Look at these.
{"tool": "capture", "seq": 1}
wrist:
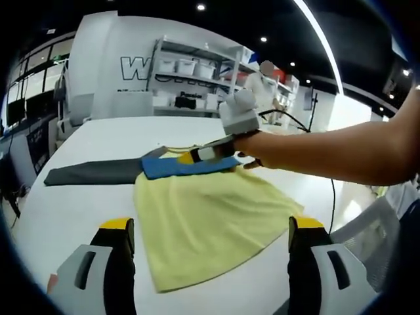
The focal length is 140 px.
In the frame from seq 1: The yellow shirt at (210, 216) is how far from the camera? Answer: Approx. 24.4 centimeters.
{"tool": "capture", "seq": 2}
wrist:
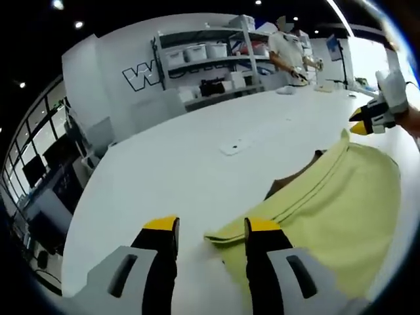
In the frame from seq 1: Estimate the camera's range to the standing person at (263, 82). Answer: Approx. 145.4 centimeters.
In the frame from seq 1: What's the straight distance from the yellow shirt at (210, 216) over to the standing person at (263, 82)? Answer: Approx. 170.1 centimeters.
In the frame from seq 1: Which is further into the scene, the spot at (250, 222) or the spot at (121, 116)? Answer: The spot at (121, 116).
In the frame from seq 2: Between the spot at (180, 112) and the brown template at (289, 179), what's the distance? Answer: Approx. 109.3 centimeters.
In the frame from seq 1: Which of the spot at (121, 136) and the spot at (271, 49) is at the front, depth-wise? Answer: The spot at (121, 136).
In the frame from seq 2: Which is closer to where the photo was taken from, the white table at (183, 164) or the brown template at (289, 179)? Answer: The brown template.
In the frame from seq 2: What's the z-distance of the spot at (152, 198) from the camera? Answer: Approx. 22.7 centimeters.
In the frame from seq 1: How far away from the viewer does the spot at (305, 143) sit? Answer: Approx. 16.5 centimeters.
